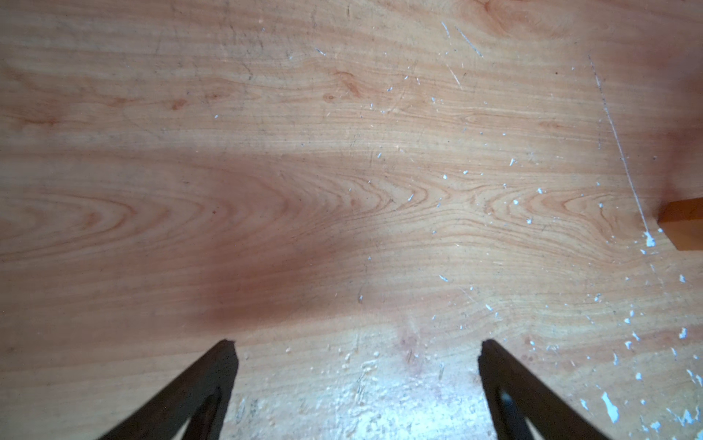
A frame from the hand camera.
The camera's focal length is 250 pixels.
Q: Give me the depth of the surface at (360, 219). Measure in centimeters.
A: Estimated at 17.0 cm.
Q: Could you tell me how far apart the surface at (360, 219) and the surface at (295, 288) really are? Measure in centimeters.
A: About 5.9 cm apart.
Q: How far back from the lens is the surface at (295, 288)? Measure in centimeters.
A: Maybe 15.4 cm.
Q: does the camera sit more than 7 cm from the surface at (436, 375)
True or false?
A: true
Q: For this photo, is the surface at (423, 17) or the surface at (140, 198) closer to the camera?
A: It looks like the surface at (140, 198) is nearer.
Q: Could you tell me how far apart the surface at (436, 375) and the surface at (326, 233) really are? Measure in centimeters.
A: My estimate is 11.4 cm.
